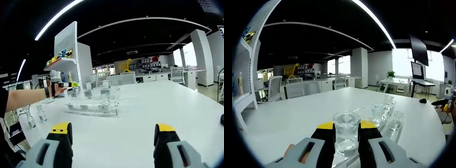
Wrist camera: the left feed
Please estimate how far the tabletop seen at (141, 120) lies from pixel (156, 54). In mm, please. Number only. 6549
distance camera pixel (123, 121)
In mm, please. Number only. 298
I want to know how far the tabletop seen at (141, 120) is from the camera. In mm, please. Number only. 275
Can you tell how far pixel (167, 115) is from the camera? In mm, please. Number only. 254
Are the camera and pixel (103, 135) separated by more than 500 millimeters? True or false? False.
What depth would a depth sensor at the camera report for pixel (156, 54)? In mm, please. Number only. 5408
